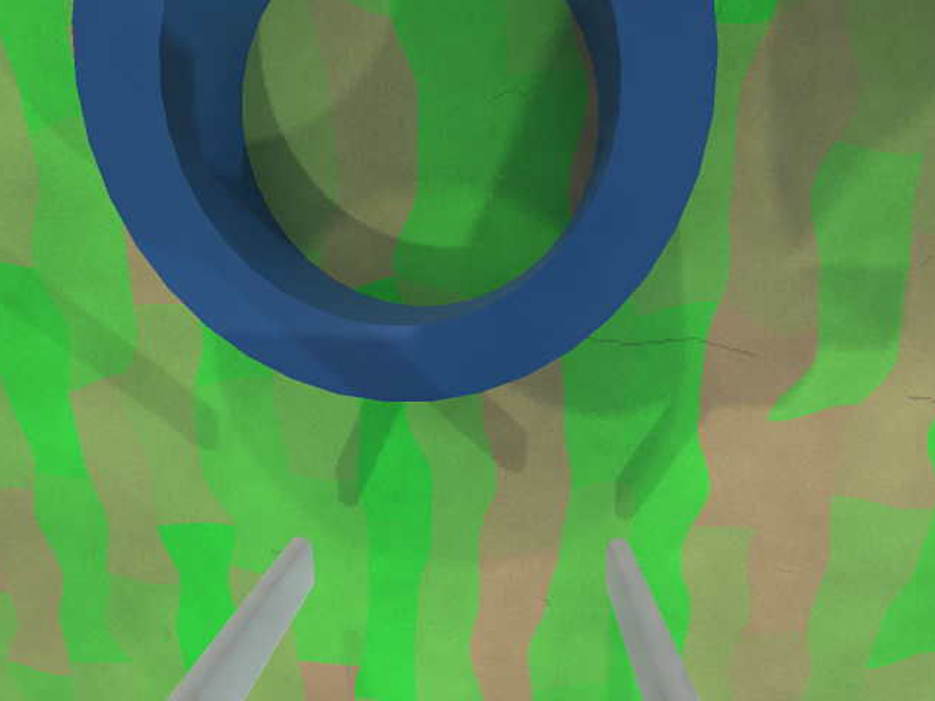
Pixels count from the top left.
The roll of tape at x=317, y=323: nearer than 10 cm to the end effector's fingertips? Yep.
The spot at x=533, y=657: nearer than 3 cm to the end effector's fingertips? Nope.
